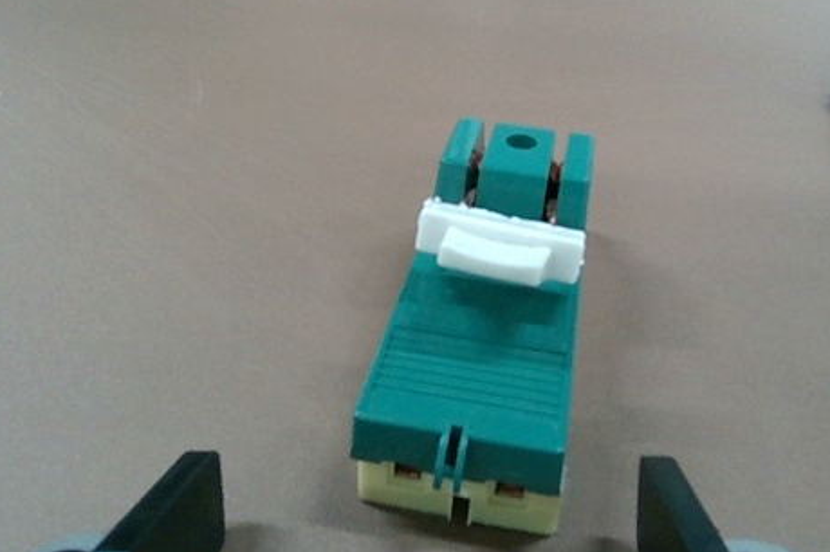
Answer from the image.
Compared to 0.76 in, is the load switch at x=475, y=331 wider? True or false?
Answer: True
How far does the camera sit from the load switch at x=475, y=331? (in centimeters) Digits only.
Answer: 16
